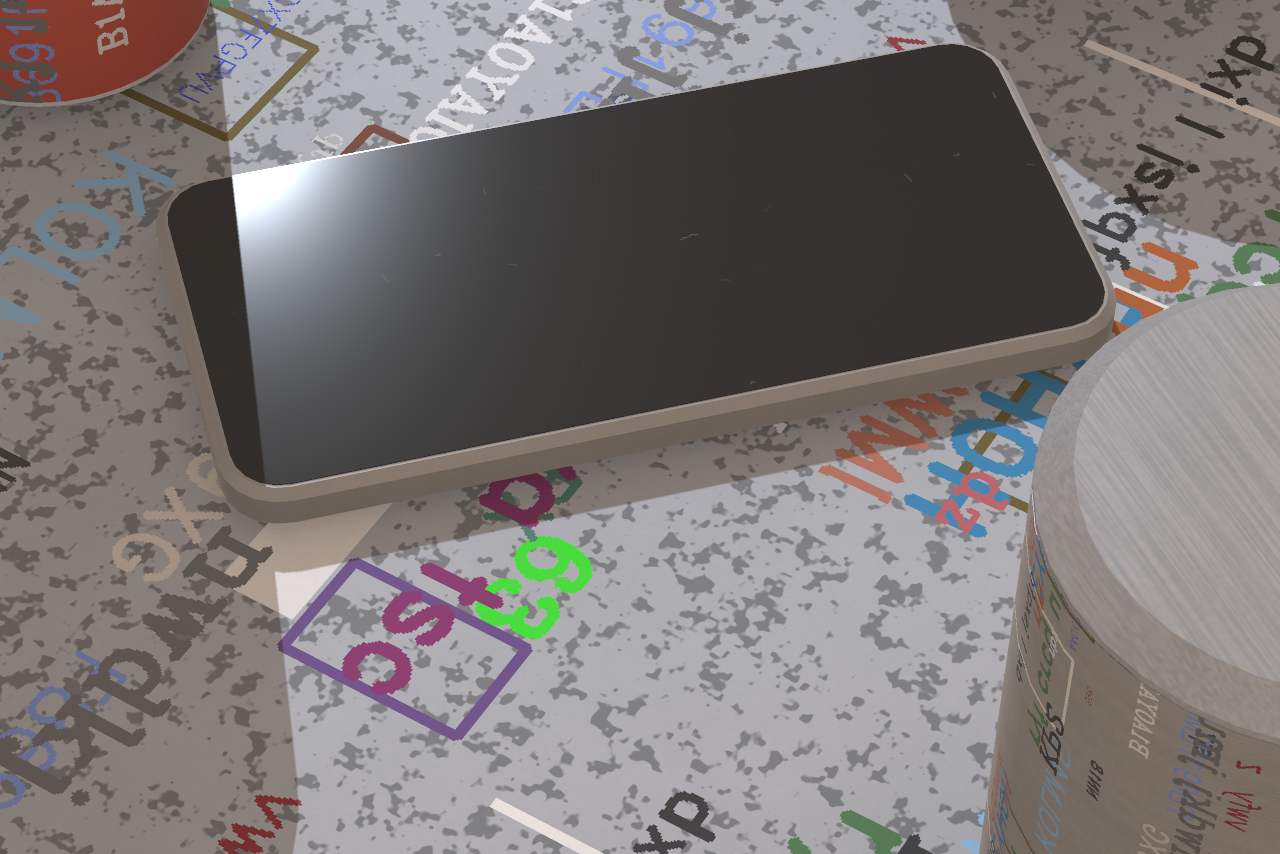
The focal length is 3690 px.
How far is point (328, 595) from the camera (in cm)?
54.2
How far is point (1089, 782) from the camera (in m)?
0.407
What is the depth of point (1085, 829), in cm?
41.3
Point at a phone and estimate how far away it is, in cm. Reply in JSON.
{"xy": [624, 280], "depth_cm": 57.3}
